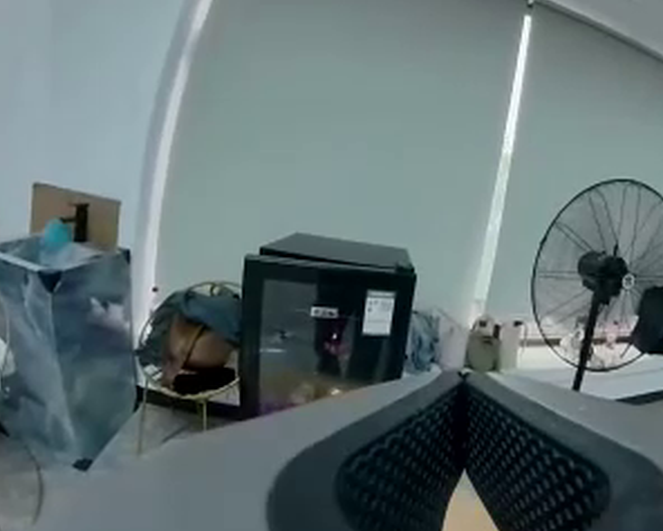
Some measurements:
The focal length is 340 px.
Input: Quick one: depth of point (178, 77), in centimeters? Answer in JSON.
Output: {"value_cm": 159.4}
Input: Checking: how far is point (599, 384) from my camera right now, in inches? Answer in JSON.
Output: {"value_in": 64.8}
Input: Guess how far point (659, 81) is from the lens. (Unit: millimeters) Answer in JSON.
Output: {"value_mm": 1346}
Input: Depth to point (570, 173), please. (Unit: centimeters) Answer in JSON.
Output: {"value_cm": 157.0}
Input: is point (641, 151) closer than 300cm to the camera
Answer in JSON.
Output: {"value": true}
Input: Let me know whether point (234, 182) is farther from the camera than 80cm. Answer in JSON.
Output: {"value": true}
